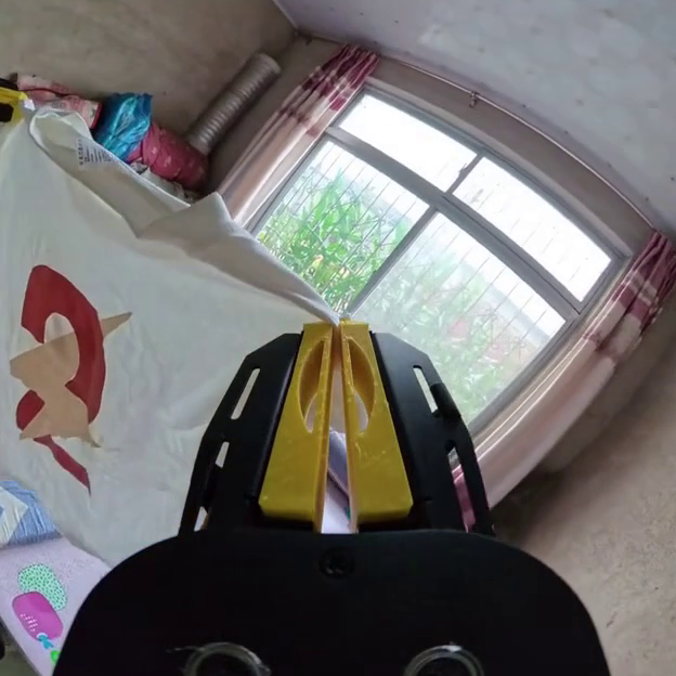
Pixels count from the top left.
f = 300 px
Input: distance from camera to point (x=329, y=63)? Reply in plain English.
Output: 1.8 meters.
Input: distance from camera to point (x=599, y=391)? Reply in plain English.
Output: 1.2 meters.
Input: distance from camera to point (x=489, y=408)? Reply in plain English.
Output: 1.7 meters.
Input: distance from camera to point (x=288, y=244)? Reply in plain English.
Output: 2.3 meters.
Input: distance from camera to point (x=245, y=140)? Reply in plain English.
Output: 2.2 meters.
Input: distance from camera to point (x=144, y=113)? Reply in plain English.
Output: 1.4 meters.
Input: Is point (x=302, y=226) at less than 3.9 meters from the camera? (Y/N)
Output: Y
